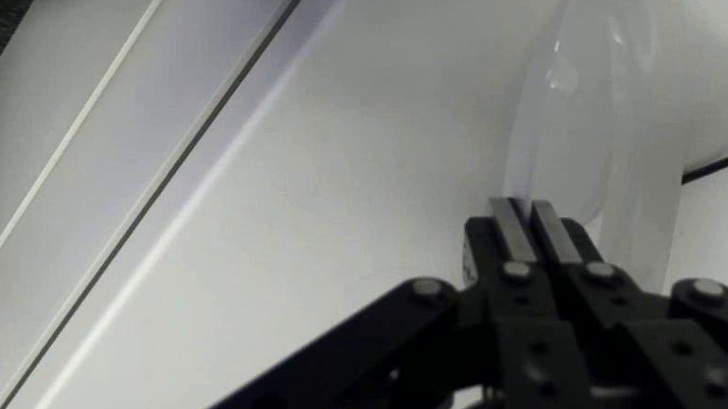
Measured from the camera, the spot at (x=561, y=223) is 15.7 cm away.
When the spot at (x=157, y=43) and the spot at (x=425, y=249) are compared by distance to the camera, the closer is the spot at (x=425, y=249).
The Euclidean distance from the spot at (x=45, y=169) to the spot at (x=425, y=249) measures 36.0 cm.
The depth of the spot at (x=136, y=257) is 34.7 cm.
